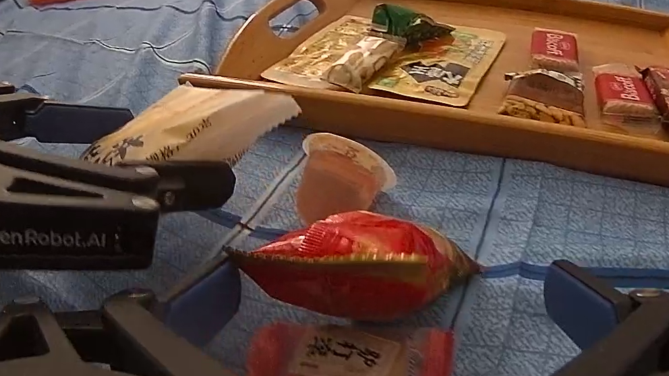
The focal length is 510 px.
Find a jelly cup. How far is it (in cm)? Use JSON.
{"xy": [344, 176], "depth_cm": 22.3}
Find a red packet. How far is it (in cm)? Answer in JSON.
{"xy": [358, 261], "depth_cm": 12.9}
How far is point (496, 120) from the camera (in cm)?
26.3
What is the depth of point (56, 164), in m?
0.119
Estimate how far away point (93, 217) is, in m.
0.107
